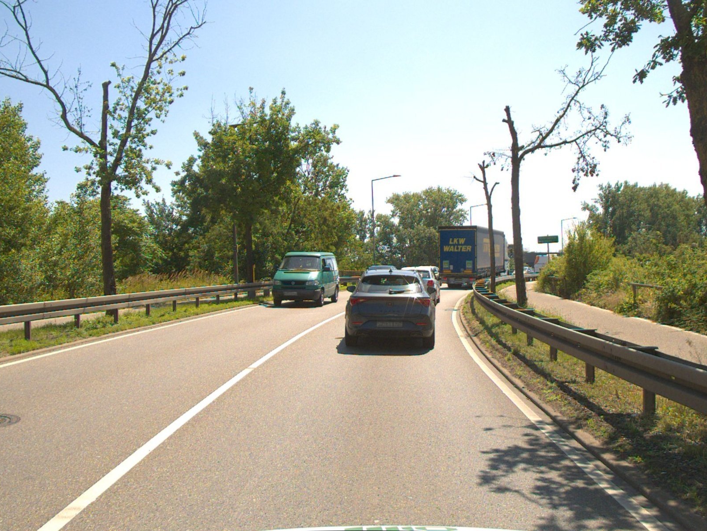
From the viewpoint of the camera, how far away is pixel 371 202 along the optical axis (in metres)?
61.3

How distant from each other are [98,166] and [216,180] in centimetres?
1015

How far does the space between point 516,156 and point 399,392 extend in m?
10.7

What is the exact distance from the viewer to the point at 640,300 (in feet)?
60.4

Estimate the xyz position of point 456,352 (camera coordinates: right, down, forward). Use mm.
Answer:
(1861, 1503, 12861)

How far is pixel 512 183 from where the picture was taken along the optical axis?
1795 cm

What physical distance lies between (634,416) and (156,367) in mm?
6938

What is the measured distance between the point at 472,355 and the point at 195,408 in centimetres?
614

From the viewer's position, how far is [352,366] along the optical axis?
11.0 m

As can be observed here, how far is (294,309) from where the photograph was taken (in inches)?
978

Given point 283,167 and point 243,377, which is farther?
point 283,167

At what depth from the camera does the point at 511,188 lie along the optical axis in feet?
59.2

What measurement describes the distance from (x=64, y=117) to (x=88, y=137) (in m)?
0.94

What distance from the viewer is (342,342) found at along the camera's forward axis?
1441 centimetres

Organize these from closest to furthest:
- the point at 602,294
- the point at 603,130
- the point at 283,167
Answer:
the point at 603,130 → the point at 602,294 → the point at 283,167

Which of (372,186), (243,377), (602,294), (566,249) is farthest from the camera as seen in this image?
(372,186)

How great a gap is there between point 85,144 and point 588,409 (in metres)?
14.9

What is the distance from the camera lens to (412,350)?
526 inches

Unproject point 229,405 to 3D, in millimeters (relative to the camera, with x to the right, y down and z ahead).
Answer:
(-1357, 1460, 7848)

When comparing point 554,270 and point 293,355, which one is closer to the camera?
point 293,355

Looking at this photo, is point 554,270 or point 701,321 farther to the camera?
point 554,270

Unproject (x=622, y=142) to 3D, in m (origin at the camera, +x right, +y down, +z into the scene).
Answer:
(6.47, -2.80, 17.03)

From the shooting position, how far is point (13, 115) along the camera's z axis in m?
20.9
